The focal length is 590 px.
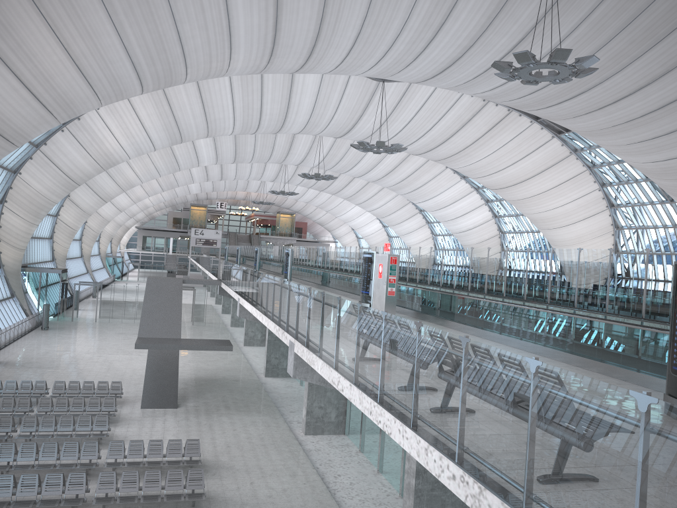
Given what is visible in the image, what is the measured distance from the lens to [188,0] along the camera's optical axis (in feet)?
75.1

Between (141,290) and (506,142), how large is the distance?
32082 millimetres

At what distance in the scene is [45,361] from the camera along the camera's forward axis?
1228 inches

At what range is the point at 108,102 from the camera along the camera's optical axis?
28.2 meters

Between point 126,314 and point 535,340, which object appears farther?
point 126,314

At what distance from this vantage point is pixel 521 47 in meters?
28.6

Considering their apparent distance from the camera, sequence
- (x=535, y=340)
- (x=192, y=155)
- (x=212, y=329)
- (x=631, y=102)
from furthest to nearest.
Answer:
(x=192, y=155) > (x=212, y=329) > (x=631, y=102) > (x=535, y=340)

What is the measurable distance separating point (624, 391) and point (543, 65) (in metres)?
20.9

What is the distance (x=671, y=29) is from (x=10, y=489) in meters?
31.0

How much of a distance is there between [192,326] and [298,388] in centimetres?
2187

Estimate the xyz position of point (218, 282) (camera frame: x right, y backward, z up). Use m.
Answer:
(-6.00, -29.30, -1.44)

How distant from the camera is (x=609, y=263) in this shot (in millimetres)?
12000

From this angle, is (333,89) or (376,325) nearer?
(376,325)

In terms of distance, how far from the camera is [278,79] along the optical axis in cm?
4038

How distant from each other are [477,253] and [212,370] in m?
19.2

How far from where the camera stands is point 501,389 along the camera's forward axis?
14.1 feet

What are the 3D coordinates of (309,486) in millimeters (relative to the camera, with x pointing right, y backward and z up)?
(-843, -16803, -6660)

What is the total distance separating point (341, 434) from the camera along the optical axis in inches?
874

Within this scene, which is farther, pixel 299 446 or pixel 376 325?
pixel 299 446

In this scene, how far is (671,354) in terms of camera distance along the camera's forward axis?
23.4 feet

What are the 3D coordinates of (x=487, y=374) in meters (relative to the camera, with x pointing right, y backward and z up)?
(1.14, -4.49, -0.92)

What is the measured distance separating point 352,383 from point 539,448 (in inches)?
163

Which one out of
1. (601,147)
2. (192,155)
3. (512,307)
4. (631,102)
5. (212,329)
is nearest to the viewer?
(512,307)
